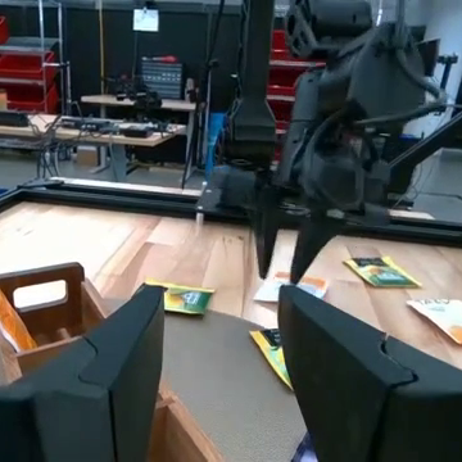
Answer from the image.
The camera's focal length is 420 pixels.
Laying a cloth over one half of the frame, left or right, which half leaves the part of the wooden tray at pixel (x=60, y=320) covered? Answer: left
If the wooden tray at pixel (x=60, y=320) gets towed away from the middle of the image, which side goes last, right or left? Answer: right
